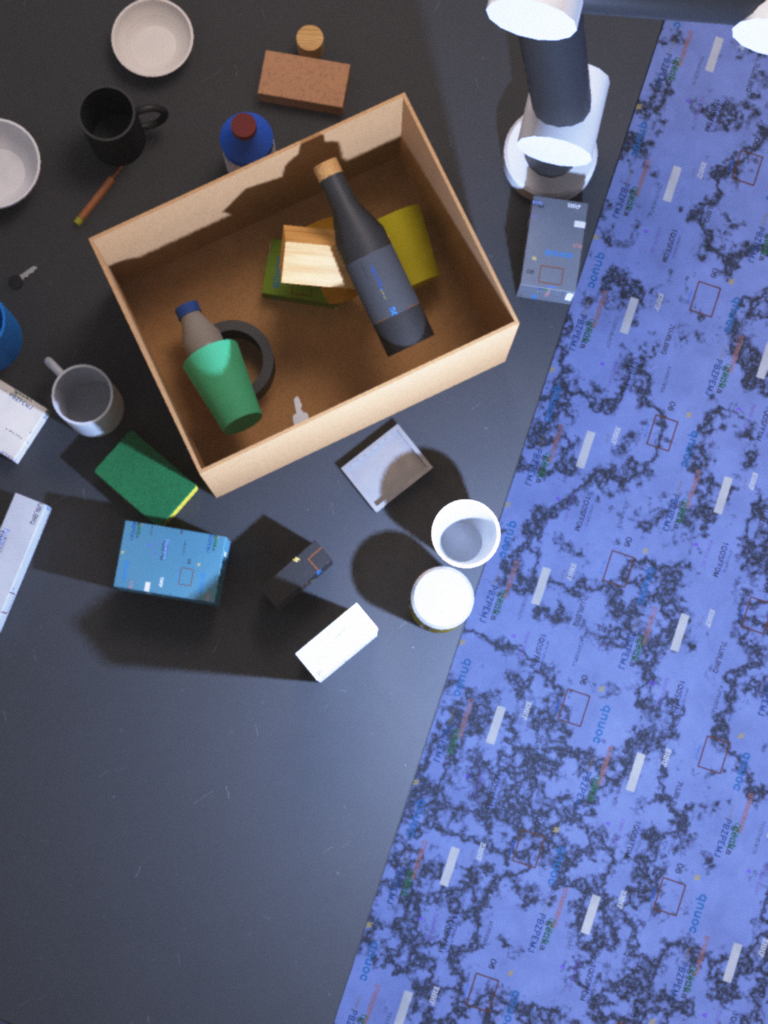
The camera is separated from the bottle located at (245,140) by 2.1 meters.
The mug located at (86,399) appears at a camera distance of 2.2 meters.
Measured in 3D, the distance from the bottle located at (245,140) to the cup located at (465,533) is 0.5 meters.
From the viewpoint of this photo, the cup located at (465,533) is 2.2 meters away.
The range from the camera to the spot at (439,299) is 2.2 meters.
